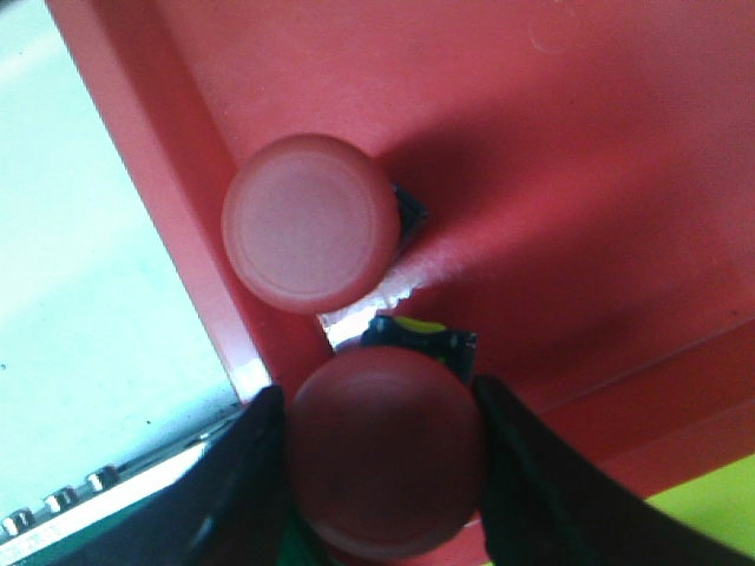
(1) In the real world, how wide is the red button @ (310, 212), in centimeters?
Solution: 3.8 centimeters.
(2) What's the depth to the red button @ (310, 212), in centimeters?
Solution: 12.2 centimeters.
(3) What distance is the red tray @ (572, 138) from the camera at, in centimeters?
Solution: 18.8 centimeters.
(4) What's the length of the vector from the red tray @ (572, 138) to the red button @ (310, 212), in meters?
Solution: 0.106 meters.
